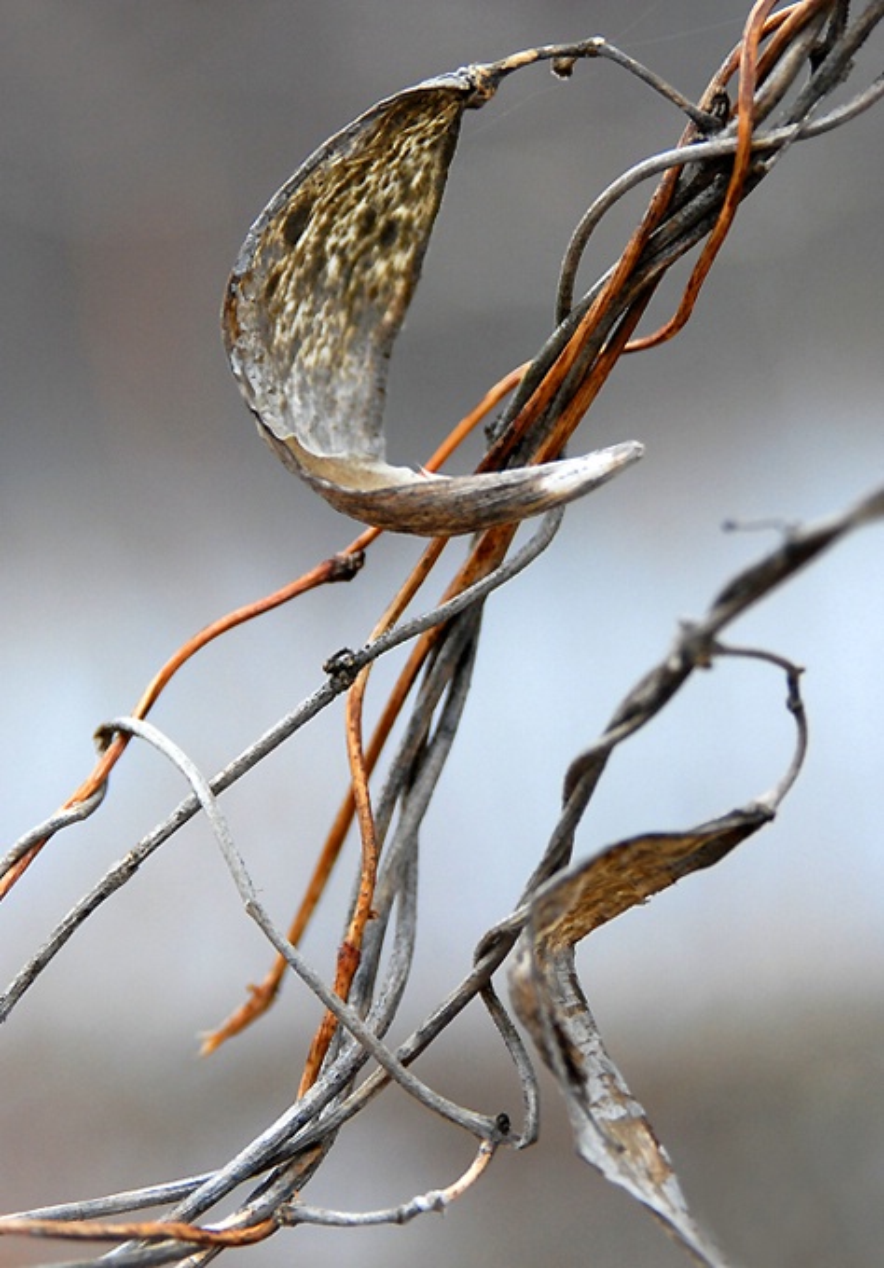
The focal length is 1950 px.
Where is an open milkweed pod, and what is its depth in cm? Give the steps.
Pixel: (357, 316)
Endpoints: (342, 133), (405, 532)
Apparent size = √((405 − 342)² + (532 − 133)²) = 404 px
True size ≈ 3.9 cm
Distance = focal length × true size / apparent size = 1950 × 3.9 / 404 = 18.8 cm
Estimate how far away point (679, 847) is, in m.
0.167
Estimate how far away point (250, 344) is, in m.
0.184
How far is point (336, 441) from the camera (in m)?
0.191
